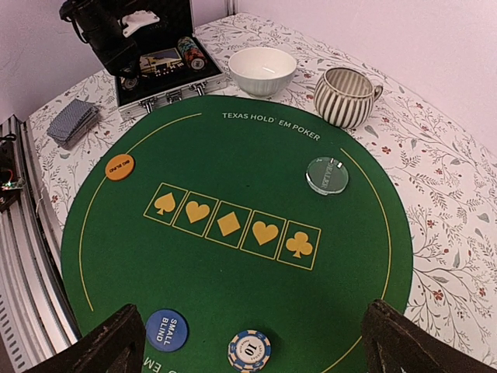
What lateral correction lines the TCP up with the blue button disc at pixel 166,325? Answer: Left: 0.091 m.
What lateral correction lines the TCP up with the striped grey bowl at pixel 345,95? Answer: Right: 0.142 m.
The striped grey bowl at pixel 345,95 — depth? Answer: 0.357 m.
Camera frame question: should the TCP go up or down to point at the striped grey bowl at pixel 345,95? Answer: Up.
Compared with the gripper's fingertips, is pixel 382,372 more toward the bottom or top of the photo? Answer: Bottom.
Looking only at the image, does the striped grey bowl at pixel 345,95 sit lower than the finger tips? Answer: No.
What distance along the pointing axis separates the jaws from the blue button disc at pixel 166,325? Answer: 0.099 m.
